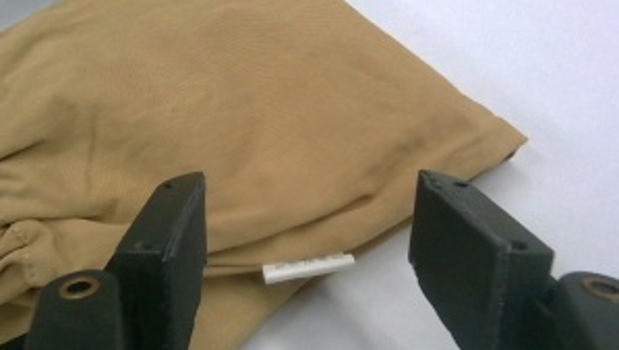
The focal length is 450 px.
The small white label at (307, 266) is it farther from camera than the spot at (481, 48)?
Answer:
Nope.
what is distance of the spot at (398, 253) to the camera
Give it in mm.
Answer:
The spot at (398, 253) lies at roughly 159 mm from the camera.
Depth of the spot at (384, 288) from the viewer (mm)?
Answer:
From the viewpoint of this photo, the spot at (384, 288) is 153 mm away.
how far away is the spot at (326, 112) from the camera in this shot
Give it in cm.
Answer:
From the lens, the spot at (326, 112) is about 17.6 cm away.
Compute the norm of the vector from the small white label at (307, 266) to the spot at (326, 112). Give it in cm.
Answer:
distance from the small white label at (307, 266) to the spot at (326, 112) is roughly 6.1 cm
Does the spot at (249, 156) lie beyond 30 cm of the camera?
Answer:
Nope.
